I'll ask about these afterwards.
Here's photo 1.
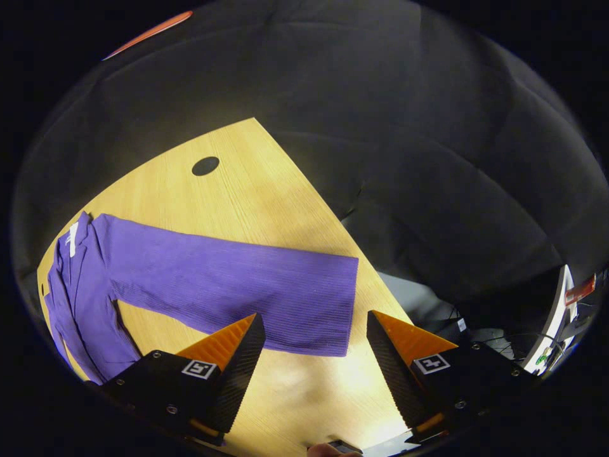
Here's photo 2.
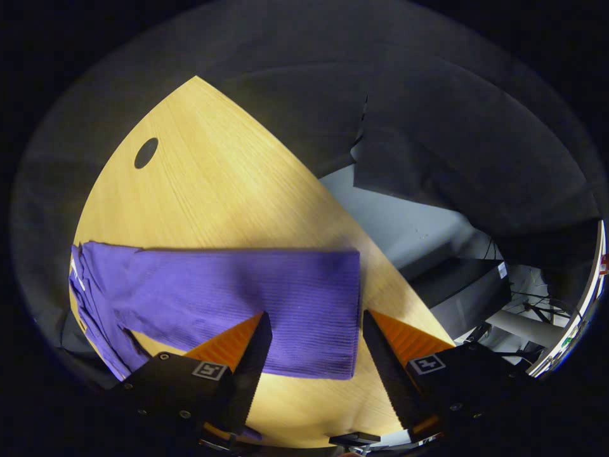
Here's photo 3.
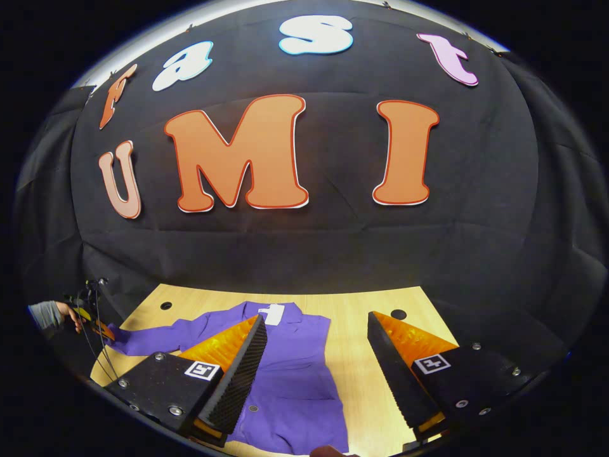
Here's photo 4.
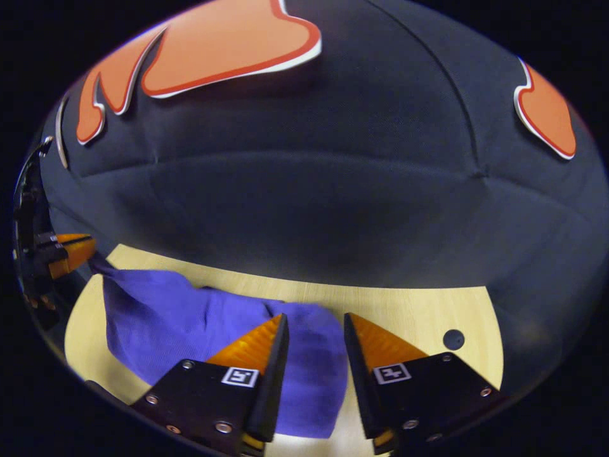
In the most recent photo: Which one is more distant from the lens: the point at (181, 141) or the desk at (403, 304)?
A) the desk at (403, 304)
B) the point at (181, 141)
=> A
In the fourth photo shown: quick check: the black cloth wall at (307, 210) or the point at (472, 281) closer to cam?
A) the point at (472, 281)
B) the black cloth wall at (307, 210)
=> B
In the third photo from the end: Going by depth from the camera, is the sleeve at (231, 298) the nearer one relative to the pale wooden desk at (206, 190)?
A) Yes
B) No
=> A
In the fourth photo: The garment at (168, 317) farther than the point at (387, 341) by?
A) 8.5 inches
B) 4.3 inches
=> A
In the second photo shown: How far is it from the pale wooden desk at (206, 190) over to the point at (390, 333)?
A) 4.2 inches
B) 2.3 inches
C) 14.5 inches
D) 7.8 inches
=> D
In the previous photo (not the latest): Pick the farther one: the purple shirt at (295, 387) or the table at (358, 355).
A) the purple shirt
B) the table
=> B
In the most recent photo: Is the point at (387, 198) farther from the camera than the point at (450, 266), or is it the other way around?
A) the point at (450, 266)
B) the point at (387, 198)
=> A
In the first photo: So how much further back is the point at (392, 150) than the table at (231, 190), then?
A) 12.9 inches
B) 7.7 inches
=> B
